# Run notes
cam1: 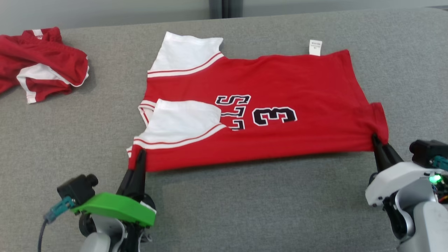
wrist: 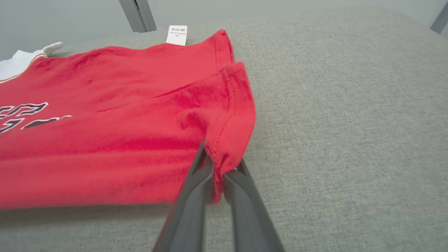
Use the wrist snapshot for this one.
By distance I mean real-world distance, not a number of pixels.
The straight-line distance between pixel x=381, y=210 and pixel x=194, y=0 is 615 mm.
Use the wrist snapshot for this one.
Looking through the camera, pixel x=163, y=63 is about 234 mm away.
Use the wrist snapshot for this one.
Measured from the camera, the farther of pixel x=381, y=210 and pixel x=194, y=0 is pixel x=194, y=0.
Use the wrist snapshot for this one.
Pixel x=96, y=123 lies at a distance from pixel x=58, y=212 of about 76 mm.
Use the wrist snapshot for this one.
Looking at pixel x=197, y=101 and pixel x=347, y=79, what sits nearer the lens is pixel x=197, y=101.
